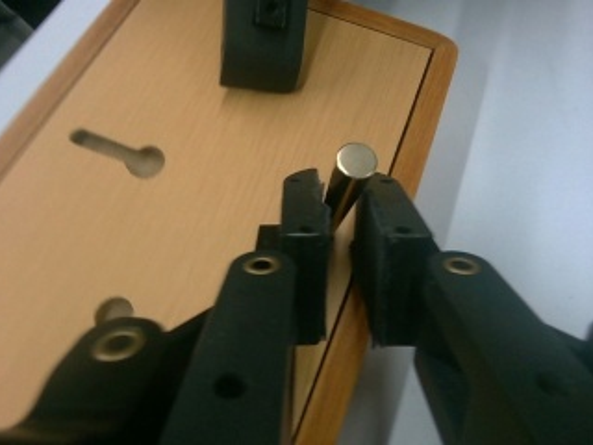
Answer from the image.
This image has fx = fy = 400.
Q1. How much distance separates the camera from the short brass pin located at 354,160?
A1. about 96 millimeters

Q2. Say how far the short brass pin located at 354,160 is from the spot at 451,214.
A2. about 57 millimeters

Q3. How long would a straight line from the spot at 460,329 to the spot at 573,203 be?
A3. about 90 millimeters

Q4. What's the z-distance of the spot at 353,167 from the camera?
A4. about 95 millimeters

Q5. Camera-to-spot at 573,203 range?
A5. about 121 millimeters

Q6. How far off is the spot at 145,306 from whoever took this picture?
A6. about 103 millimeters

